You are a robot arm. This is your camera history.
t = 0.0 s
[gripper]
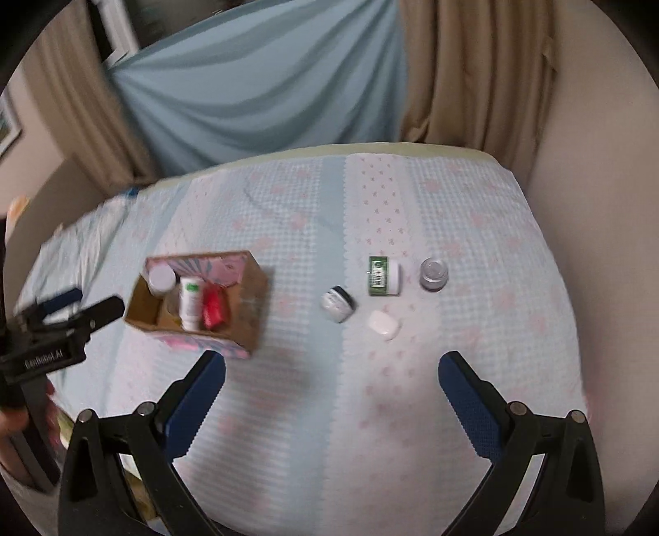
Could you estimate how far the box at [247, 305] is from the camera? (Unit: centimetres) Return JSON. {"estimate_cm": 41.3}
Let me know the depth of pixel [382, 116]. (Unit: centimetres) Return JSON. {"estimate_cm": 78.9}
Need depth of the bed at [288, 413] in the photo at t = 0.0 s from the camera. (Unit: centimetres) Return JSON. {"estimate_cm": 36.3}
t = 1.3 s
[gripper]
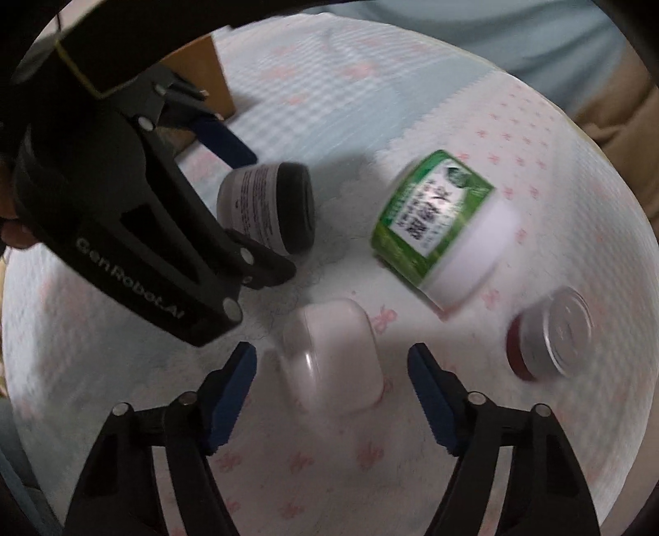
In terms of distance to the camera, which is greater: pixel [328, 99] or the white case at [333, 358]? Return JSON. {"estimate": "pixel [328, 99]"}
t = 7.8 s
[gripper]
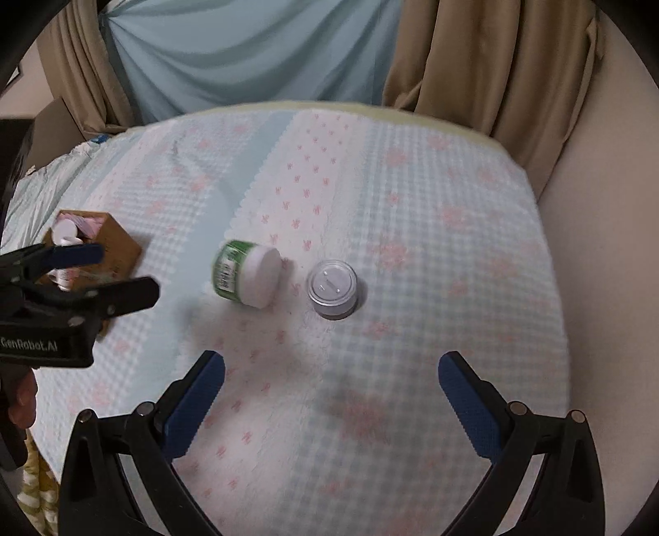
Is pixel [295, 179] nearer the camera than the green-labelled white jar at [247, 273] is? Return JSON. {"estimate": false}
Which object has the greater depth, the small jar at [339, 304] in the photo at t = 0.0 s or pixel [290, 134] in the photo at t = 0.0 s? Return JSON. {"estimate": "pixel [290, 134] in the photo at t = 0.0 s"}
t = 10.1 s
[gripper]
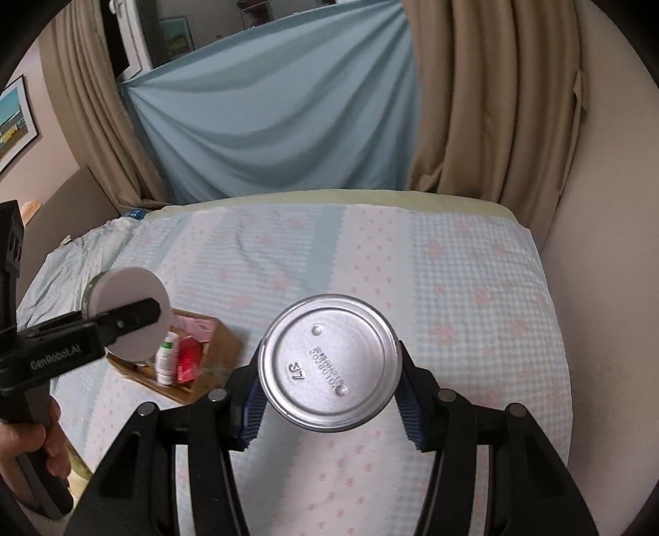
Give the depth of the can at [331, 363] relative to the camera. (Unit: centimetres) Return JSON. {"estimate_cm": 8.7}
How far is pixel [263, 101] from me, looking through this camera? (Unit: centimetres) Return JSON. {"estimate_cm": 68.9}
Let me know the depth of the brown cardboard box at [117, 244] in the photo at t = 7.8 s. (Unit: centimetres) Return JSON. {"estimate_cm": 27.5}
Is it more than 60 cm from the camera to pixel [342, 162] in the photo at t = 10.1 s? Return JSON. {"estimate": true}
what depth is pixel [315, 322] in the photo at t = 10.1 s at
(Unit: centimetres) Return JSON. {"estimate_cm": 9.6}
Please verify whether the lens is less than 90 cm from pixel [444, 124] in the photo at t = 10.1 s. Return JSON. {"estimate": true}
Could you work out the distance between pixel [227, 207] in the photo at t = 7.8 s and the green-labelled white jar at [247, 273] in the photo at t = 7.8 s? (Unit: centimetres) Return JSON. {"estimate_cm": 17.0}
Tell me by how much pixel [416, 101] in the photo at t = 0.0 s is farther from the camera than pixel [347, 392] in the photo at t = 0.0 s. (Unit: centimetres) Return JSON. {"estimate_cm": 22.4}
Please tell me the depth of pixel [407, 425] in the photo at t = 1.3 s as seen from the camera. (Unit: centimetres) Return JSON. {"estimate_cm": 10.6}
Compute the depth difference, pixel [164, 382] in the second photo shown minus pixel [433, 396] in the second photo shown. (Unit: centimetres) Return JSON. {"estimate_cm": 3.5}
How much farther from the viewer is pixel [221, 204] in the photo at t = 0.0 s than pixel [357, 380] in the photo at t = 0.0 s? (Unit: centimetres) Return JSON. {"estimate_cm": 28.0}
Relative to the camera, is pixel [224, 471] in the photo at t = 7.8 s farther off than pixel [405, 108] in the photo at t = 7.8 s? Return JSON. {"estimate": false}
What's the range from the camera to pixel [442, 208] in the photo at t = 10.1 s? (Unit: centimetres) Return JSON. {"estimate_cm": 58.1}
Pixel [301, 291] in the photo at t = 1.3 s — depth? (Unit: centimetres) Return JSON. {"estimate_cm": 13.1}
